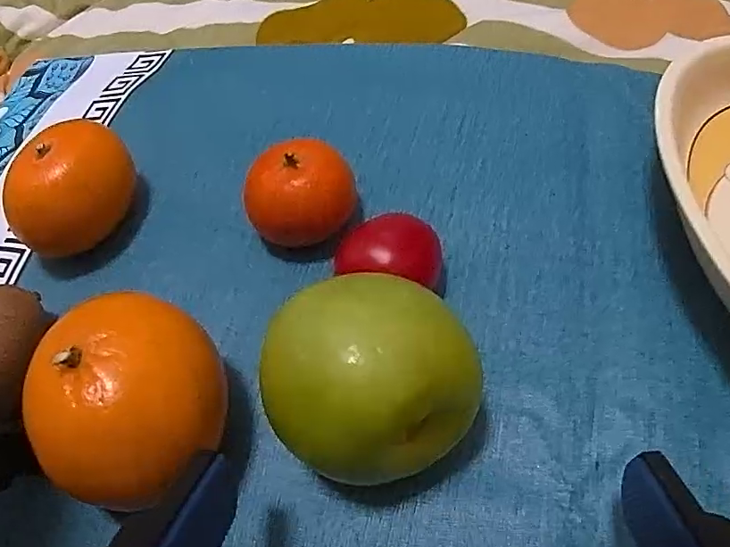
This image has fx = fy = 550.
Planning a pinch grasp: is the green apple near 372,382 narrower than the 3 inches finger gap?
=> yes
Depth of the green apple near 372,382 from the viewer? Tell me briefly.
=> It's roughly 4.3 inches from the lens.
